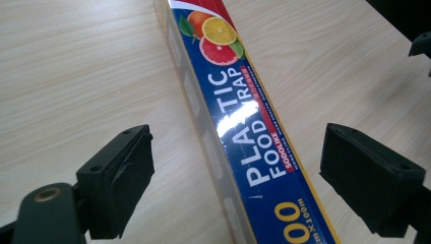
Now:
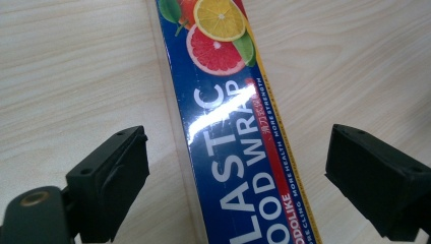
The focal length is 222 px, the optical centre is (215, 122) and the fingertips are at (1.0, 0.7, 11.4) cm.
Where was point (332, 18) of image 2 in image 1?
[300, 31]
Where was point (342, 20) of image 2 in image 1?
[308, 32]
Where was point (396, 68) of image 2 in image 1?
[354, 63]
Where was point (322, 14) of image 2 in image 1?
[292, 29]
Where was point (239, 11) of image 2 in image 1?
[231, 27]
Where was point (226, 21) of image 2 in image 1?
[223, 33]
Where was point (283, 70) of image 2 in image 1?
[267, 69]
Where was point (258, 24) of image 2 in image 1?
[245, 39]
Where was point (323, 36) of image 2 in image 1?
[295, 44]
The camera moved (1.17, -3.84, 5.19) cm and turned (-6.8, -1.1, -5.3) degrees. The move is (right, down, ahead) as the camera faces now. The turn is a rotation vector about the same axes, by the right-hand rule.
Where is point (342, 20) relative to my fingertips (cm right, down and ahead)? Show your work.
In image 1: (308, 32)
Lens distortion: small
Without the rotation = (308, 32) rotated by (6.8, 1.1, 5.3) degrees = (328, 9)
Disparity in x = 328 − 342 = -14 px
Pixels from centre = 328 − 215 = 113 px
Depth = (focal length × move right − pixels from centre × move ahead) ÷ disparity = (222 × 1.17 − 113 × 5.19) ÷ (-14) = (259.74 − 586.47) ÷ (-14) = -326.73 ÷ (-14) = 23.3 cm
Right of the camera ≈ 13.5 cm
Down from the camera ≈ -10.8 cm
From the fingertips = (right, down, depth) − fingertips = (13.5, -10.8, 23.3) − (1.0, 0.7, 11.4) = (12.5, -11.5, 11.9) cm
Between the fingers? no
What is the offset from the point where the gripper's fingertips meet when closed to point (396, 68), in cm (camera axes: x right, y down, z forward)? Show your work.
In image 1: (354, 63)
Lens distortion: small
Without the rotation = (354, 63) rotated by (6.8, 1.1, 5.3) degrees = (372, 47)
Disparity in x = 372 − 396 = -24 px
Pixels from centre = 372 − 215 = 157 px
Depth = (focal length × move right − pixels from centre × move ahead) ÷ disparity = (222 × 1.17 − 157 × 5.19) ÷ (-24) = (259.74 − 814.83) ÷ (-24) = -555.09 ÷ (-24) = 23.1 cm
Right of the camera ≈ 19.1 cm
Down from the camera ≈ -5.7 cm
From the fingertips = (right, down, depth) − fingertips = (19.1, -5.7, 23.1) − (1.0, 0.7, 11.4) = (18.1, -6.4, 11.7) cm
Between the fingers? no
